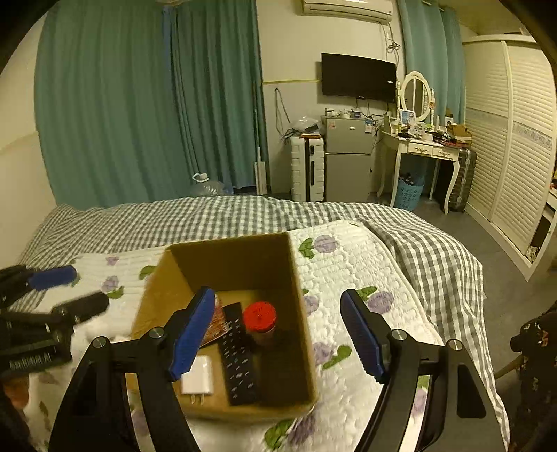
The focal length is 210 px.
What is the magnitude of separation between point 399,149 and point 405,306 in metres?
1.66

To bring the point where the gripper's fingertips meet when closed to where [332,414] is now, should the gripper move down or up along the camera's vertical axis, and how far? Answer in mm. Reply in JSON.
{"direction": "down", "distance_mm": 154}

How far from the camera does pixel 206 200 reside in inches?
21.54

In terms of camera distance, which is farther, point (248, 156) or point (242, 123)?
point (248, 156)

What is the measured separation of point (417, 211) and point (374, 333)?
213.4 centimetres

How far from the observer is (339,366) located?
22.0cm

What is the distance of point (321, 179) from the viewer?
1.75 m

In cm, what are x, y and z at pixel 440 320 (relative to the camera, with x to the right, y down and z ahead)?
(23.9, 12.8, 23.0)

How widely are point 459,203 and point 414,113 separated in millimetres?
1015

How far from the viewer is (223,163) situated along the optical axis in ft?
7.09

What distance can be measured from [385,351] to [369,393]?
0.17m

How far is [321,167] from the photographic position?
1.68m

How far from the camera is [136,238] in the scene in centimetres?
43.4

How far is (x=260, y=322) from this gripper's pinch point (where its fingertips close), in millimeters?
111

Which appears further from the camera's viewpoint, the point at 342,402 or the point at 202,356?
the point at 202,356

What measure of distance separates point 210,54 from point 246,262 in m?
2.26

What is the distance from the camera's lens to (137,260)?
1.276 ft

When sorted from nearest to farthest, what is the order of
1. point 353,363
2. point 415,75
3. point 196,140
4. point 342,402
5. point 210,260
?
point 342,402
point 353,363
point 210,260
point 415,75
point 196,140

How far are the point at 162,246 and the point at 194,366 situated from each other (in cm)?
27.5

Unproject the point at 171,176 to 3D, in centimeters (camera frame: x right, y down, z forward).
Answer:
(-104.0, -55.1, 185.5)

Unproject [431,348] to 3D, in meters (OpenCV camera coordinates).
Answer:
(0.062, 0.047, 0.061)

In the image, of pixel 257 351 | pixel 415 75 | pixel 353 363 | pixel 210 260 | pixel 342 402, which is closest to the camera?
pixel 342 402

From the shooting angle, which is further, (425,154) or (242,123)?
(242,123)

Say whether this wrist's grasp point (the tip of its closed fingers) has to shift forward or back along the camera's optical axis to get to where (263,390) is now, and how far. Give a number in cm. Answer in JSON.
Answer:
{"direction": "forward", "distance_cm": 7.8}

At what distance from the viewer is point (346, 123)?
149.3cm

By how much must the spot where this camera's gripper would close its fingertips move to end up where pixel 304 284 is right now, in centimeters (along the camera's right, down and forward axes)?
(4.0, 4.6, 20.6)

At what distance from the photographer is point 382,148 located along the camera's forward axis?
1.77 m
